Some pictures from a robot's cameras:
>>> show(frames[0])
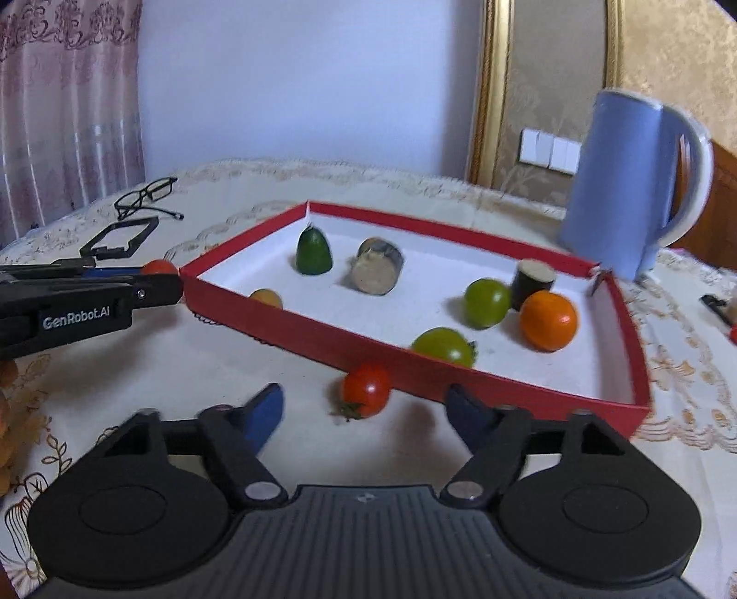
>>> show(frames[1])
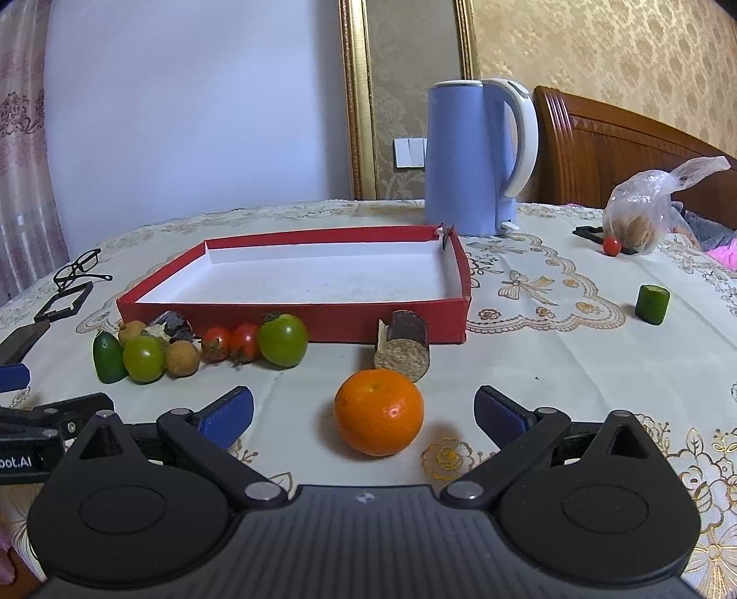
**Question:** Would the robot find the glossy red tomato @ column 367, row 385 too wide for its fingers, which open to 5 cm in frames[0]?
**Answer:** nope

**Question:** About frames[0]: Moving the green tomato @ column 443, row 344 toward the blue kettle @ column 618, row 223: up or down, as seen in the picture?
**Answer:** up

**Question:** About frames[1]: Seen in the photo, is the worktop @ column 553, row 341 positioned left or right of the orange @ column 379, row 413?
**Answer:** right

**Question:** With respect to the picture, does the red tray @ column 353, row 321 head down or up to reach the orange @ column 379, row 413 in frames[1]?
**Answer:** down

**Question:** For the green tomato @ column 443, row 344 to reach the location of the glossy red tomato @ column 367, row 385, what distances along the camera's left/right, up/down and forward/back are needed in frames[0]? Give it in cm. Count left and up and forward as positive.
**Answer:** +4.0, -1.8, -1.4

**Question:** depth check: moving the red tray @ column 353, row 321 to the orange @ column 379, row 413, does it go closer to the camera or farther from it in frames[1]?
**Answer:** closer

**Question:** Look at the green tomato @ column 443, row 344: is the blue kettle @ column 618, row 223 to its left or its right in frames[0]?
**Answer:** right

